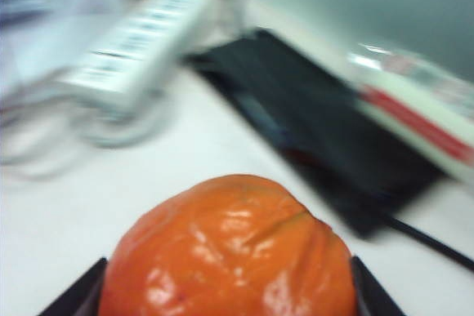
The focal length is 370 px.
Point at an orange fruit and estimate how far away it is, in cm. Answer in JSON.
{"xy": [231, 247], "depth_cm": 8.3}
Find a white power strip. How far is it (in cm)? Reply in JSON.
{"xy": [130, 60], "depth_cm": 34.3}
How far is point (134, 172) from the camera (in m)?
0.306
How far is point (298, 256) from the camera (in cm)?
8.4
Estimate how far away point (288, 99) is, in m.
0.343
